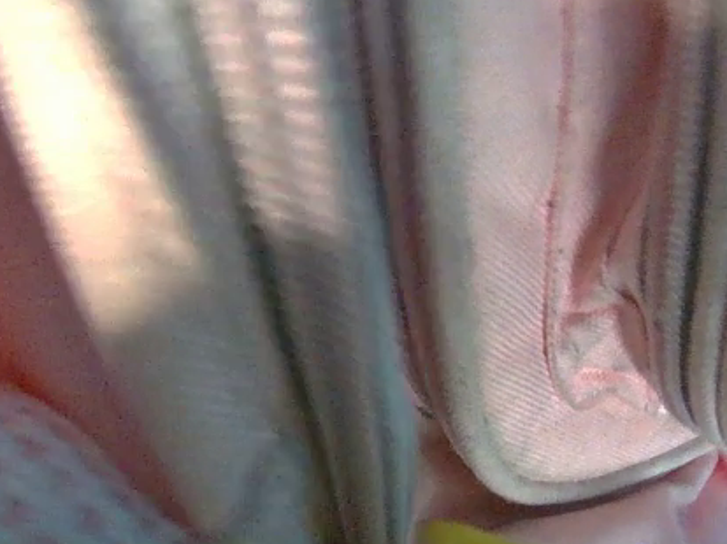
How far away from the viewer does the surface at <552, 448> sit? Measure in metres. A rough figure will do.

Maybe 0.12 metres.

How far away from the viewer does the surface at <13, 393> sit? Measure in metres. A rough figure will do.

Maybe 0.07 metres.

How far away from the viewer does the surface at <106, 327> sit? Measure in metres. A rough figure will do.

Maybe 0.07 metres.

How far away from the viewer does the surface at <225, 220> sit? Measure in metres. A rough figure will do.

Maybe 0.07 metres.

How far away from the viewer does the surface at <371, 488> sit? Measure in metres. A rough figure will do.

Maybe 0.08 metres.

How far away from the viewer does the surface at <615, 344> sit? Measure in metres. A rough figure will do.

Maybe 0.12 metres.

